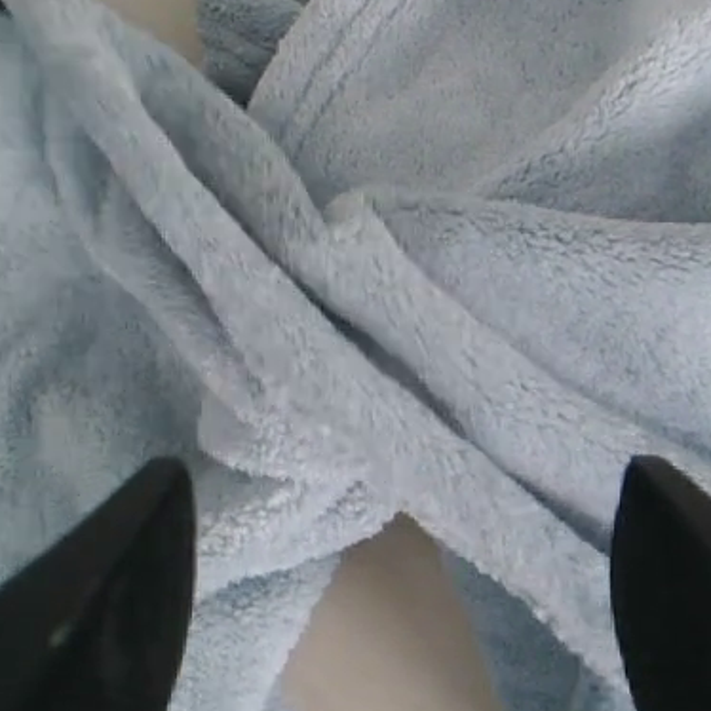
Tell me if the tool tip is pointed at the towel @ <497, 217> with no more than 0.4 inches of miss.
nope
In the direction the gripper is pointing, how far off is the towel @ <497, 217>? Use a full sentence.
Along where the gripper points, the separation between its tips and the towel @ <497, 217> is 92 millimetres.
